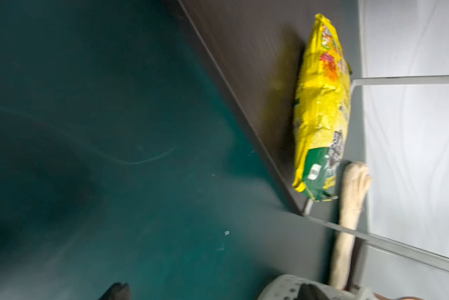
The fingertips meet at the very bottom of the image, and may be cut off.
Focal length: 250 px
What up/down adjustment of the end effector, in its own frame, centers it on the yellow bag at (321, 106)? up by 3.2 centimeters
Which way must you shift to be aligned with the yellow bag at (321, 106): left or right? right
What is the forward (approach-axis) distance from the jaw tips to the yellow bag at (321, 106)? about 14.2 centimeters
